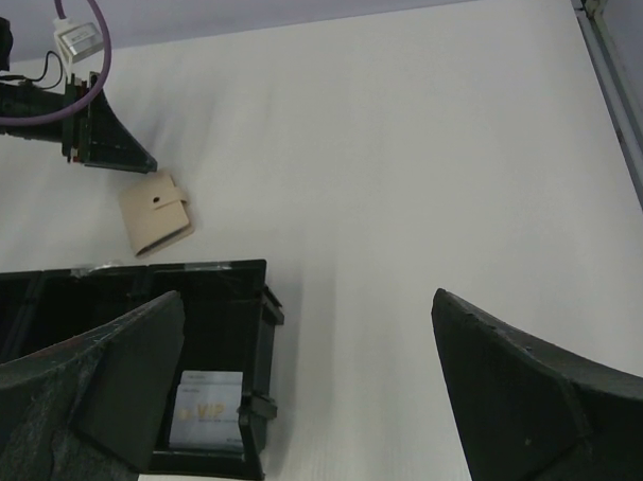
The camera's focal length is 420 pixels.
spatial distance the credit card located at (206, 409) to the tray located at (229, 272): 0.136 m
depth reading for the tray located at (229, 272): 0.388 m
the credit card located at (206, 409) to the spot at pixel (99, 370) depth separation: 0.309 m
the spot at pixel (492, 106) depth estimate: 0.519 m
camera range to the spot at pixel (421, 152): 0.503 m
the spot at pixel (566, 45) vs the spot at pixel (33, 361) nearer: the spot at pixel (33, 361)
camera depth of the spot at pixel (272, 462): 0.365 m
